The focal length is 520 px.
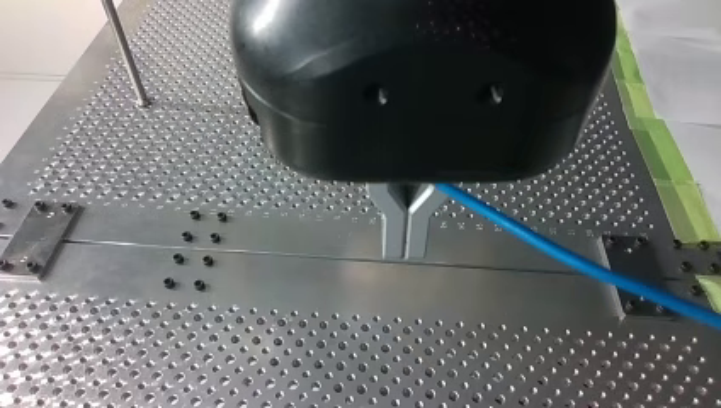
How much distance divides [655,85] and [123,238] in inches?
29.23

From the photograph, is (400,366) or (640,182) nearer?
(400,366)

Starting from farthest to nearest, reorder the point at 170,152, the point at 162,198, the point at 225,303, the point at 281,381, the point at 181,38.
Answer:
the point at 181,38, the point at 170,152, the point at 162,198, the point at 225,303, the point at 281,381

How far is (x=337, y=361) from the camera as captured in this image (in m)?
0.47

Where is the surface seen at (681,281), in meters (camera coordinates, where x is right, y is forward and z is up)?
(0.323, 0.533, -0.063)

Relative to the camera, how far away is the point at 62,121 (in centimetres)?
67.6

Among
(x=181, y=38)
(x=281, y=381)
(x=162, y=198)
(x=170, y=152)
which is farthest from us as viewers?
(x=181, y=38)

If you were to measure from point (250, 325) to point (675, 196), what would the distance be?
1.658ft

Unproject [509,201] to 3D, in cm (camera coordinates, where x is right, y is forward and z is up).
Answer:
(16.6, 60.0, 2.2)

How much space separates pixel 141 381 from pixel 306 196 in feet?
0.84

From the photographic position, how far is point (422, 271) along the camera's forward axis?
53.4 cm

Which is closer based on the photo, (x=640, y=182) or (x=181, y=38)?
(x=640, y=182)

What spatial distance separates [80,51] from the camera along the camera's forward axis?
5.766 ft

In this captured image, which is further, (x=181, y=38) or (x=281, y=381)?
(x=181, y=38)

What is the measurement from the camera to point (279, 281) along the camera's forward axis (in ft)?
1.71

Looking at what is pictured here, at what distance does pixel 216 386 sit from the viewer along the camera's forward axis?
450mm

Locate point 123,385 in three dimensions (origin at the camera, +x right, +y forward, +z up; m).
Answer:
(-0.211, 0.450, -0.143)

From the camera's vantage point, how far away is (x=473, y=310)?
50.5 cm

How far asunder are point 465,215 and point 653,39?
0.52m

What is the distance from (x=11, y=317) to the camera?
1.605ft

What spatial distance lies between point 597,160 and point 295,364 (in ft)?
1.47

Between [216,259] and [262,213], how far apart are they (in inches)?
2.96

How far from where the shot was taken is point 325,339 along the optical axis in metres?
0.48
